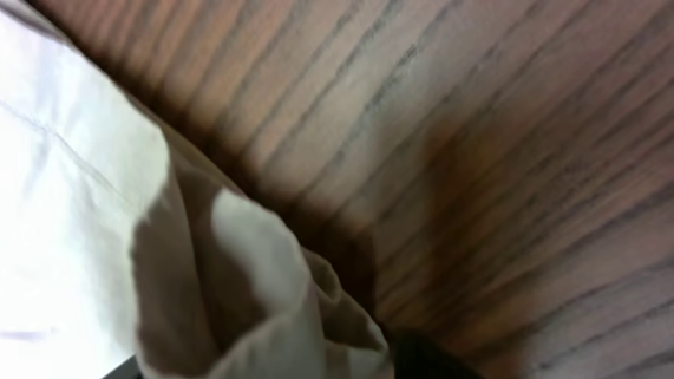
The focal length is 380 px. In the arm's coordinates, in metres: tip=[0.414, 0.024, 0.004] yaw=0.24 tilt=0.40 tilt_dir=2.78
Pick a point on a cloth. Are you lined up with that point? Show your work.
Cloth: at (72, 259)
Going straight down, the gripper lands at: (307, 328)
Gap right in the picture ≈ -0.086 m
Gap up in the picture ≈ 0.009 m
Picture right, in the arm's axes = (cos(yaw), sin(yaw)) = (cos(0.24), sin(0.24)) = (0.971, 0.238)
Picture up, in the arm's axes = (-sin(yaw), cos(yaw)) = (-0.238, 0.971)
Move = gap right × picture right + gap up × picture up = -0.086 × (0.971, 0.238) + 0.009 × (-0.238, 0.971) = (-0.086, -0.012) m
New position = tip + move = (0.414, 0.024) + (-0.086, -0.012) = (0.328, 0.012) m
Distance to move = √((-0.086)² + (-0.012)²) = 0.087 m
Lined up (within 0.02 m)? 0.087 ≥ 0.02, so no
